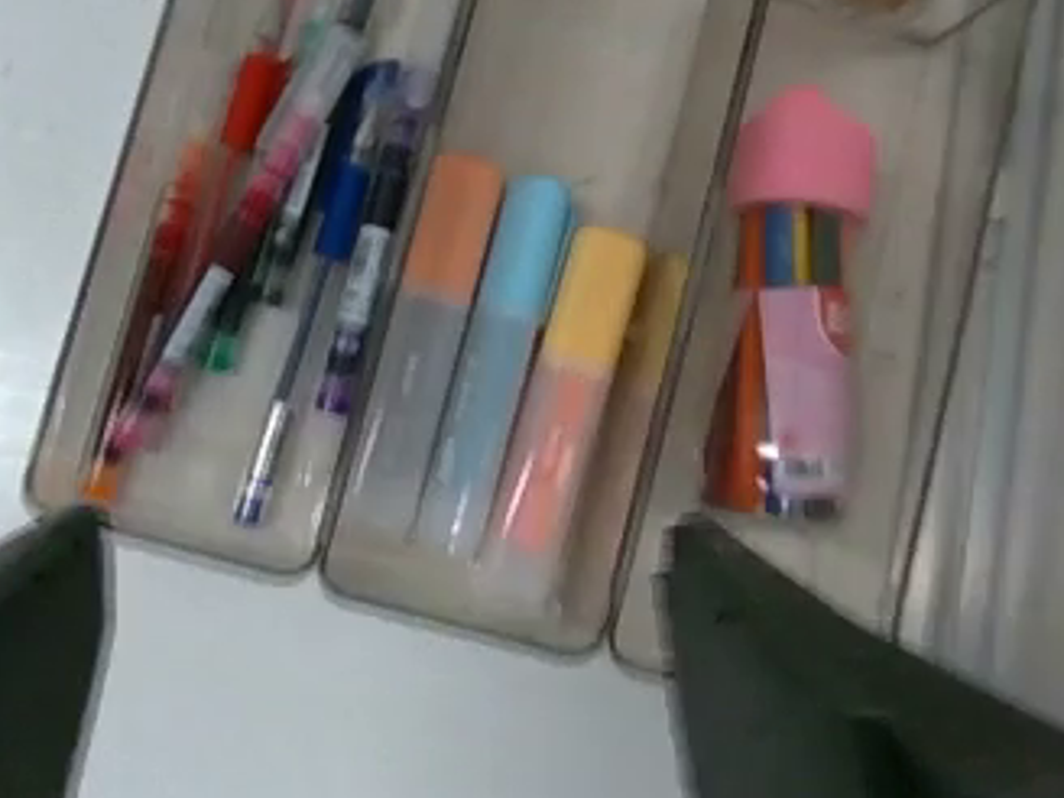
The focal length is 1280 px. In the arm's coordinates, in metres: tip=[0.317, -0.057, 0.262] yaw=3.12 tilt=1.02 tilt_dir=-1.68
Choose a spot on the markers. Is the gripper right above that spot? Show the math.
Markers: pixel (501, 368)
Where the gripper would land: (307, 552)
Error right in the image: about 0.056 m
Error up in the image: about 0.055 m
Image right, in the arm's axes = (cos(yaw), sin(yaw)) = (cos(3.12), sin(3.12)) = (-1.000, 0.022)
Image up, in the arm's axes = (-sin(yaw), cos(yaw)) = (-0.022, -1.000)
Move = error right * image right + error up * image up = 0.056 * (-1.000, 0.022) + 0.055 * (-0.022, -1.000) = (-0.057, -0.054) m
Goal = tip + move = (0.317, -0.057) + (-0.057, -0.054) = (0.260, -0.111) m
Distance to move = sqrt((-0.057)^2 + (-0.054)^2) = 0.079 m
Lined up (within 0.02 m)? 0.079 >= 0.02, so no
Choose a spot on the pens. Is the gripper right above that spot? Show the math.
Pens: pixel (332, 212)
Where the gripper would land: (307, 552)
Error right in the image: about 0.006 m
Error up in the image: about 0.102 m
Image right, in the arm's axes = (cos(yaw), sin(yaw)) = (cos(3.12), sin(3.12)) = (-1.000, 0.022)
Image up, in the arm's axes = (-sin(yaw), cos(yaw)) = (-0.022, -1.000)
Move = error right * image right + error up * image up = 0.006 * (-1.000, 0.022) + 0.102 * (-0.022, -1.000) = (-0.008, -0.102) m
Goal = tip + move = (0.317, -0.057) + (-0.008, -0.102) = (0.309, -0.159) m
Distance to move = sqrt((-0.008)^2 + (-0.102)^2) = 0.102 m
Lined up (within 0.02 m)? 0.102 >= 0.02, so no
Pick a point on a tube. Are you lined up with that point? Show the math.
Tube: pixel (793, 300)
Where the gripper would land: (307, 552)
Error right in the image: about 0.136 m
Error up in the image: about 0.072 m
Image right, in the arm's axes = (cos(yaw), sin(yaw)) = (cos(3.12), sin(3.12)) = (-1.000, 0.022)
Image up, in the arm's axes = (-sin(yaw), cos(yaw)) = (-0.022, -1.000)
Move = error right * image right + error up * image up = 0.136 * (-1.000, 0.022) + 0.072 * (-0.022, -1.000) = (-0.138, -0.069) m
Goal = tip + move = (0.317, -0.057) + (-0.138, -0.069) = (0.179, -0.126) m
Distance to move = sqrt((-0.138)^2 + (-0.069)^2) = 0.154 m
Lined up (within 0.02 m)? 0.154 >= 0.02, so no
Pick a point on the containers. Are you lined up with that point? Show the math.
Containers: pixel (595, 30)
Where the gripper would land: (307, 552)
Error right in the image: about 0.089 m
Error up in the image: about 0.168 m
Image right, in the arm's axes = (cos(yaw), sin(yaw)) = (cos(3.12), sin(3.12)) = (-1.000, 0.022)
Image up, in the arm's axes = (-sin(yaw), cos(yaw)) = (-0.022, -1.000)
Move = error right * image right + error up * image up = 0.089 * (-1.000, 0.022) + 0.168 * (-0.022, -1.000) = (-0.093, -0.166) m
Goal = tip + move = (0.317, -0.057) + (-0.093, -0.166) = (0.224, -0.223) m
Distance to move = sqrt((-0.093)^2 + (-0.166)^2) = 0.190 m
Lined up (within 0.02 m)? 0.190 >= 0.02, so no
